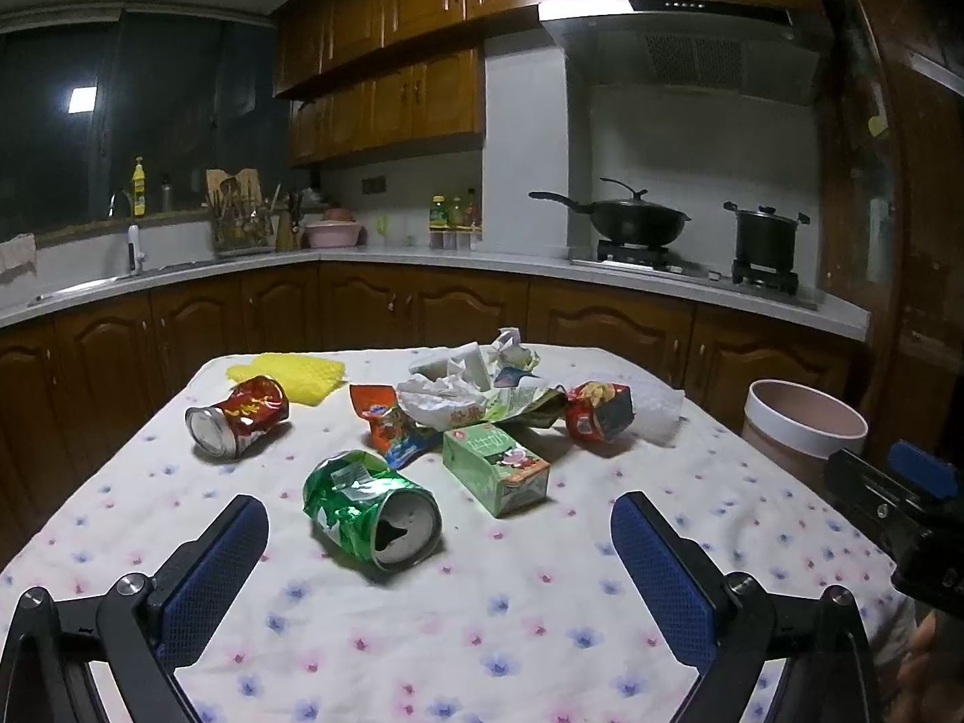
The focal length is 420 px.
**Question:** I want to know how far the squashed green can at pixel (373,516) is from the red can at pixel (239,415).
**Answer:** Approx. 7.6 inches.

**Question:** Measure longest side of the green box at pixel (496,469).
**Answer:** Approx. 3.7 inches.

